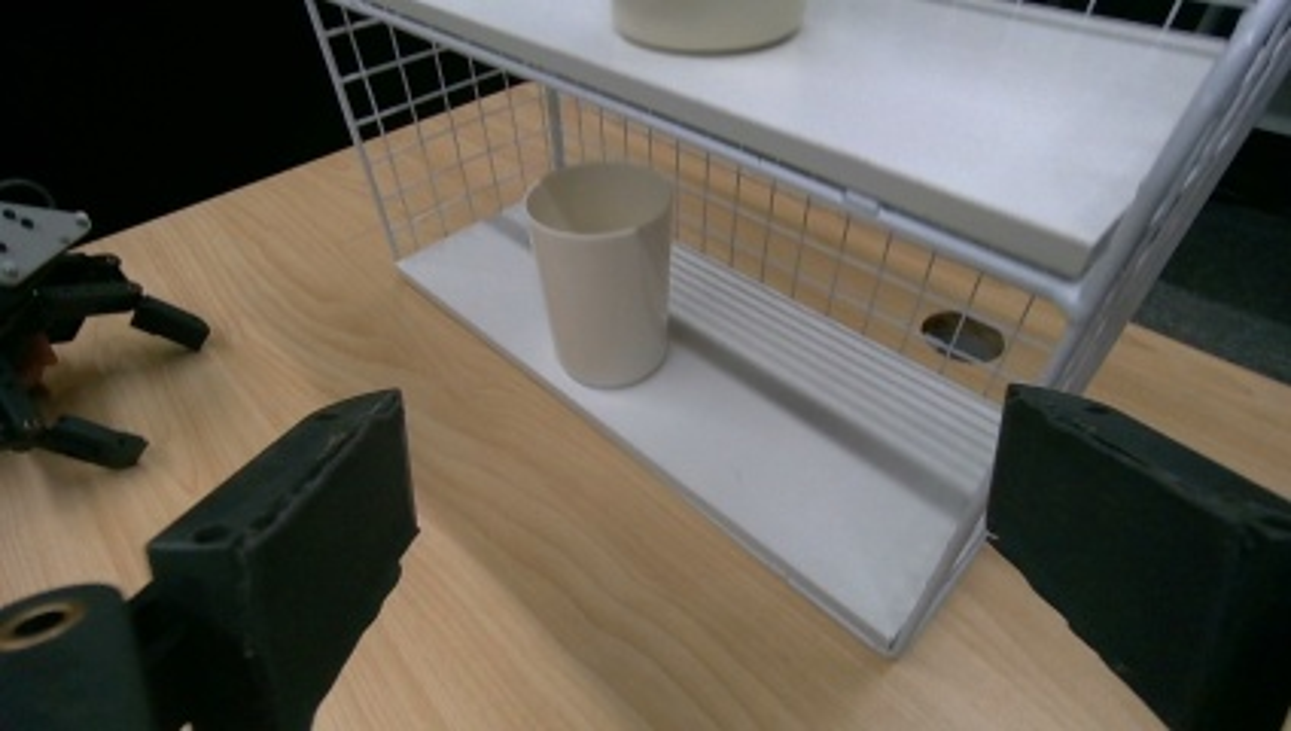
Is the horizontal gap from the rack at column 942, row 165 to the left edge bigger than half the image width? Yes.
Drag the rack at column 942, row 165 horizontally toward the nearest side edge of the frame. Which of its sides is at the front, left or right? Right.
